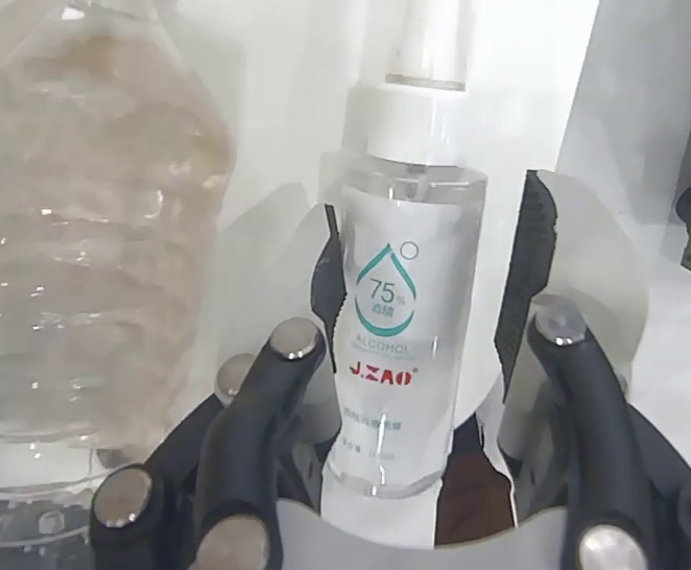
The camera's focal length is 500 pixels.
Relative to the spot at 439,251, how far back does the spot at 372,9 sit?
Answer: Around 27mm.
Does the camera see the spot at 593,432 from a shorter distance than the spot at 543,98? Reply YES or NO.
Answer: YES.
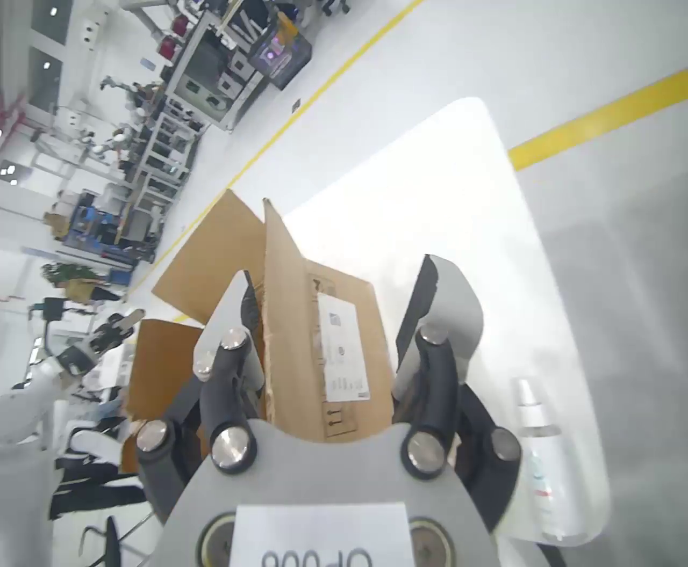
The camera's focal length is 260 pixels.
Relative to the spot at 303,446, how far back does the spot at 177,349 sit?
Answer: Around 395mm.
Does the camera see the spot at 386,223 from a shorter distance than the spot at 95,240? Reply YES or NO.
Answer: YES.
